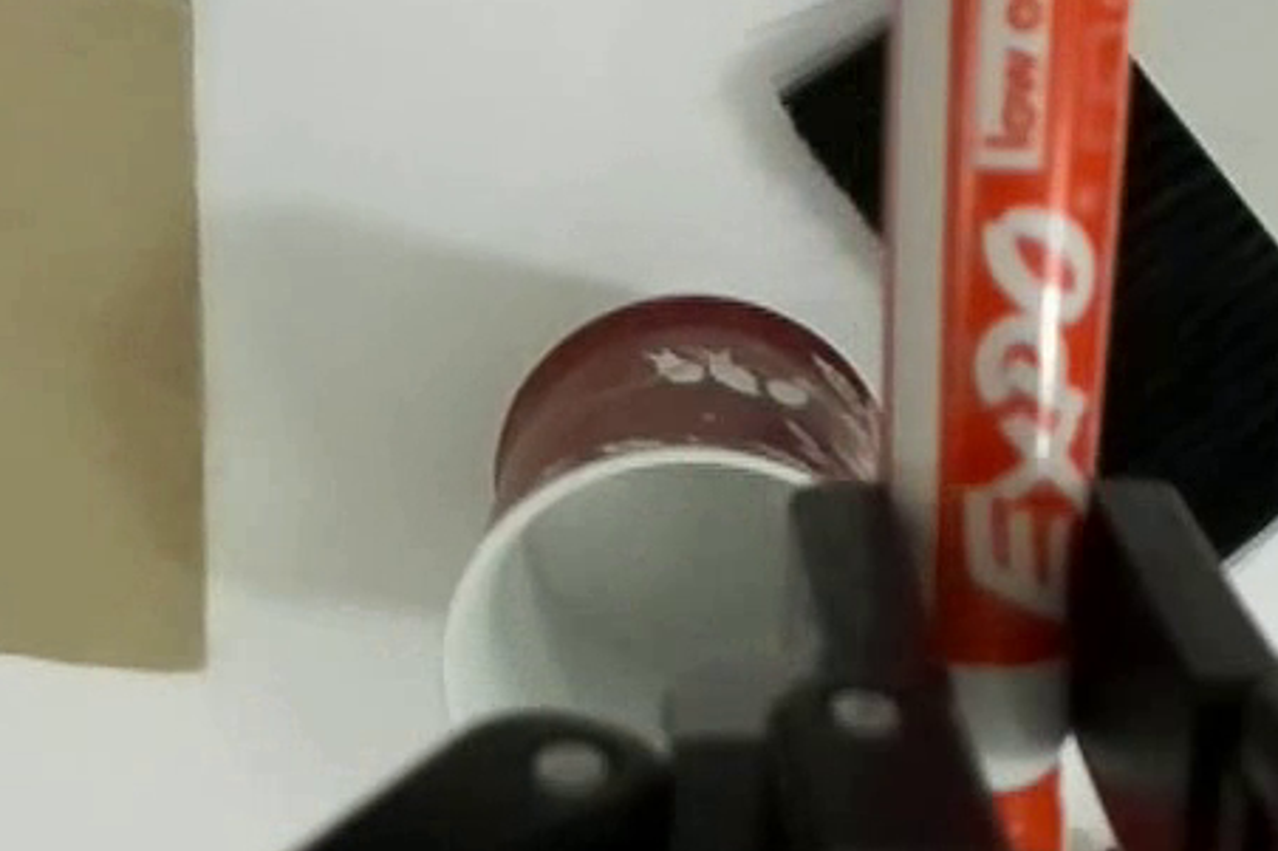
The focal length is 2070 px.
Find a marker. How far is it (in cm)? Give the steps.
Position in the image: (1030, 137)
Opposite edges: (883, 207), (1120, 218)
Size in pixels = √((1120 - 883)² + (218 - 207)²) = 237 px
True size ≈ 1.7 cm
Distance from the camera = focal length × true size / size in pixels = 2070 × 1.7 / 237 = 14.8 cm
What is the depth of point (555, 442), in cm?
41.1
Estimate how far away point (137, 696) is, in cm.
51.2
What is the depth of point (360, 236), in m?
0.461
